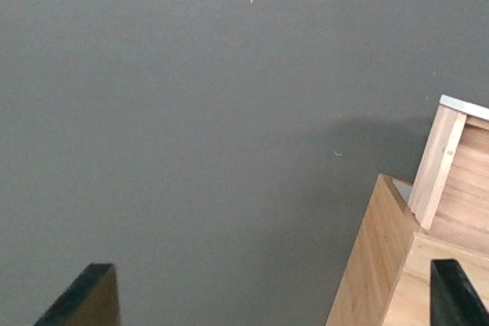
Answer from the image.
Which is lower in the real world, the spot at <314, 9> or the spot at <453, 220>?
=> the spot at <314, 9>
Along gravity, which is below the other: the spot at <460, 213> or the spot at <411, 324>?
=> the spot at <460, 213>
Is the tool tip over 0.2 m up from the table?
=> yes
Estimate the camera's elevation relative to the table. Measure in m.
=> approximately 0.627 m
